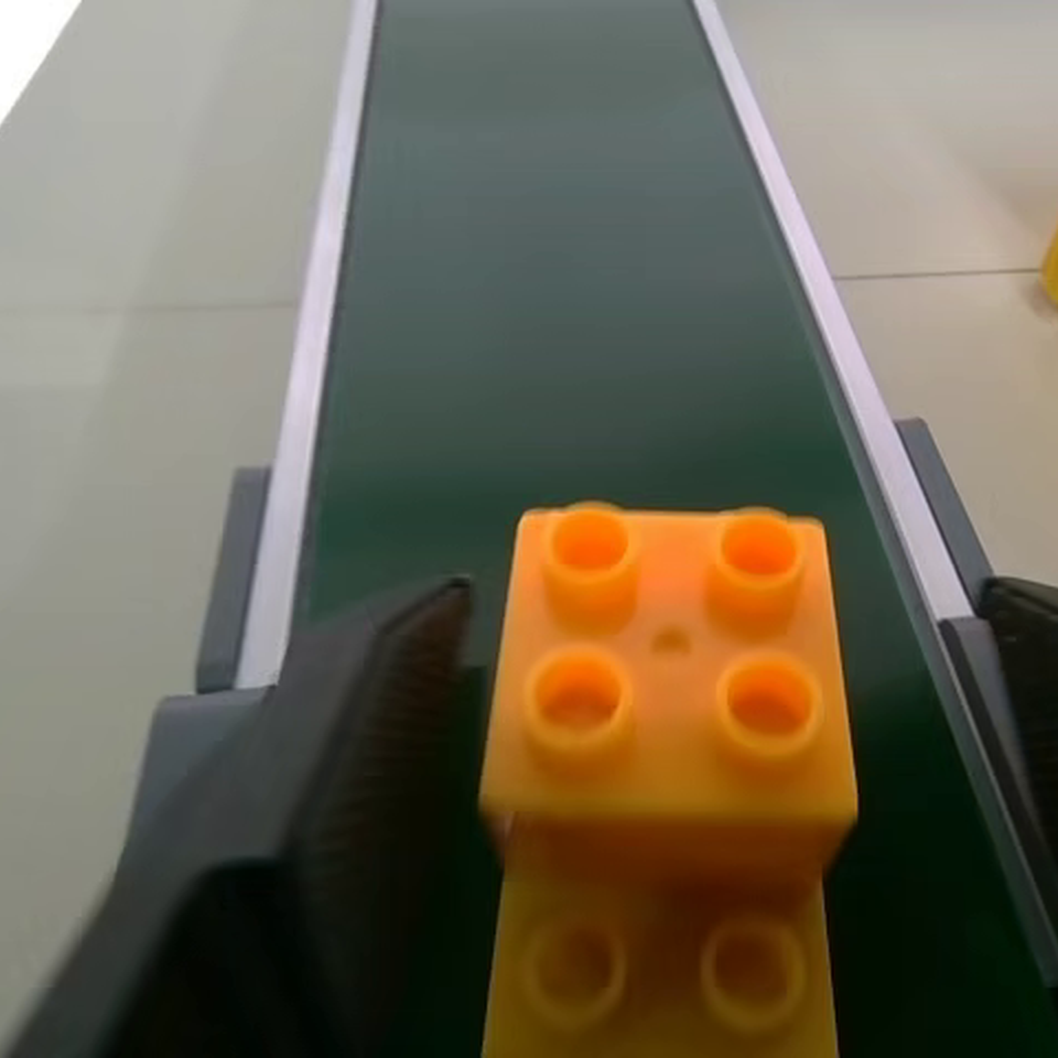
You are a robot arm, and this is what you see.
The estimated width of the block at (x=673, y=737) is 3 cm.
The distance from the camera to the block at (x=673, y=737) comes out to 7 cm.
